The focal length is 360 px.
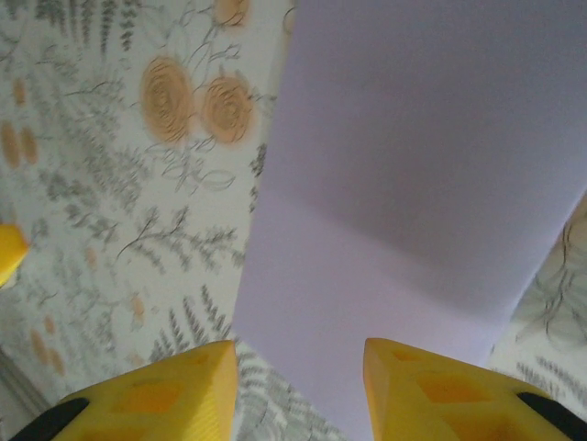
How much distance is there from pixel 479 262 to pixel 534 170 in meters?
0.029

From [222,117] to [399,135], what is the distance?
0.077m

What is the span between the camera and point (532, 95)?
8.9 cm

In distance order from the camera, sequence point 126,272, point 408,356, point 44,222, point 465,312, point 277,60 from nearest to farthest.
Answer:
point 408,356 < point 465,312 < point 277,60 < point 126,272 < point 44,222

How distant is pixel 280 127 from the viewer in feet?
0.444

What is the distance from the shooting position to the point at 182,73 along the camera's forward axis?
16.0cm

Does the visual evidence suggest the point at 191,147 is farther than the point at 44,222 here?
No

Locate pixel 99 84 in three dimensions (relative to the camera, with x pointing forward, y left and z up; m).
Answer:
(0.200, 0.111, 0.077)

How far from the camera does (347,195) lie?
0.125 m

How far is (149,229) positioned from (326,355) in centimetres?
12.0

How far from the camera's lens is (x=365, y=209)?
12.2 centimetres

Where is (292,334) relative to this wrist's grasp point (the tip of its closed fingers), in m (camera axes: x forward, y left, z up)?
(0.060, 0.003, -0.013)

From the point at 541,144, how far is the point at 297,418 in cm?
14.5

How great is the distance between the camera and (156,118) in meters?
0.177

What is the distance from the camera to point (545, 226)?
0.093m

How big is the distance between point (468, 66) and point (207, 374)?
10.0 centimetres

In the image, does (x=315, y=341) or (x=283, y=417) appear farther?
(x=283, y=417)

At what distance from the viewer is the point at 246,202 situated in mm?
153

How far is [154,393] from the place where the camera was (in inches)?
2.80

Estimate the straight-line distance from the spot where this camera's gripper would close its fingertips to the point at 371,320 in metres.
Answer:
0.045

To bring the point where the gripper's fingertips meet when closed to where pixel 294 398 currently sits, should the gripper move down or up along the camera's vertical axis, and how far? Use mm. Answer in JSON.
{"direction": "down", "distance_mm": 45}

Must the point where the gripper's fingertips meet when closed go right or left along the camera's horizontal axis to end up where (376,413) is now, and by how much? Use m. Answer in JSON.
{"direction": "right", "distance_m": 0.017}

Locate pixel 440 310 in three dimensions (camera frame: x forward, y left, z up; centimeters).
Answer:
(11.4, -4.6, -2.9)

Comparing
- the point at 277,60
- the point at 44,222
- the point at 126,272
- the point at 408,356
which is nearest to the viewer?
the point at 408,356

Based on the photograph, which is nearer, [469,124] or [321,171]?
[469,124]

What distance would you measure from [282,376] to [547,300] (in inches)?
4.36

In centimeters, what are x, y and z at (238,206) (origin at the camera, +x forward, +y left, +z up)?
(15.6, 2.5, 0.6)
